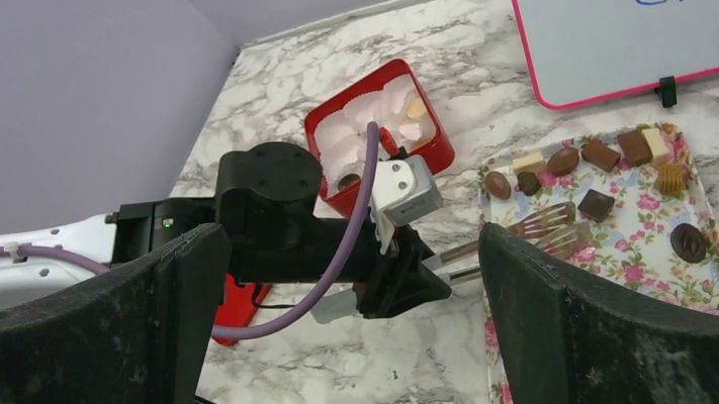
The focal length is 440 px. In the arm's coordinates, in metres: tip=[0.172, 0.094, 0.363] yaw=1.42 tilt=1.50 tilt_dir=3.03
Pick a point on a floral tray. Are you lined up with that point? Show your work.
Floral tray: at (633, 260)
Spot straight below the gripper: (549, 392)
Gap right in the picture: about 0.103 m
Gap up in the picture: about 0.106 m
Picture right, in the arm's axes = (cos(yaw), sin(yaw)) = (cos(1.42), sin(1.42)) = (0.150, 0.989)
Picture up, in the arm's axes = (-sin(yaw), cos(yaw)) = (-0.989, 0.150)
Move = gap right * picture right + gap up * picture up = 0.103 * (0.150, 0.989) + 0.106 * (-0.989, 0.150) = (-0.089, 0.118) m
Goal = tip + move = (0.172, 0.094) + (-0.089, 0.118) = (0.083, 0.212) m
Length of the move = sqrt((-0.089)^2 + 0.118^2) = 0.148 m
Lined up (within 0.02 m)? 0.148 >= 0.02, so no
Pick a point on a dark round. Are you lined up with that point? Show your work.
Dark round: at (687, 237)
Spot straight below the gripper: (549, 392)
Gap right in the picture: about 0.149 m
Gap up in the picture: about 0.111 m
Picture right, in the arm's axes = (cos(yaw), sin(yaw)) = (cos(1.42), sin(1.42)) = (0.150, 0.989)
Picture up, in the arm's axes = (-sin(yaw), cos(yaw)) = (-0.989, 0.150)
Move = gap right * picture right + gap up * picture up = 0.149 * (0.150, 0.989) + 0.111 * (-0.989, 0.150) = (-0.087, 0.164) m
Goal = tip + move = (0.172, 0.094) + (-0.087, 0.164) = (0.085, 0.258) m
Length of the move = sqrt((-0.087)^2 + 0.164^2) = 0.186 m
Lined up (within 0.02 m)? 0.186 >= 0.02, so no
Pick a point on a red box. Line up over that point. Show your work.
Red box: at (437, 152)
Spot straight below the gripper: (549, 392)
Gap right in the picture: about -0.064 m
Gap up in the picture: about 0.277 m
Picture right, in the arm's axes = (cos(yaw), sin(yaw)) = (cos(1.42), sin(1.42)) = (0.150, 0.989)
Picture up, in the arm's axes = (-sin(yaw), cos(yaw)) = (-0.989, 0.150)
Move = gap right * picture right + gap up * picture up = -0.064 * (0.150, 0.989) + 0.277 * (-0.989, 0.150) = (-0.284, -0.022) m
Goal = tip + move = (0.172, 0.094) + (-0.284, -0.022) = (-0.112, 0.072) m
Length of the move = sqrt((-0.284)^2 + (-0.022)^2) = 0.285 m
Lined up before moving (within 0.02 m)? 0.285 >= 0.02, so no
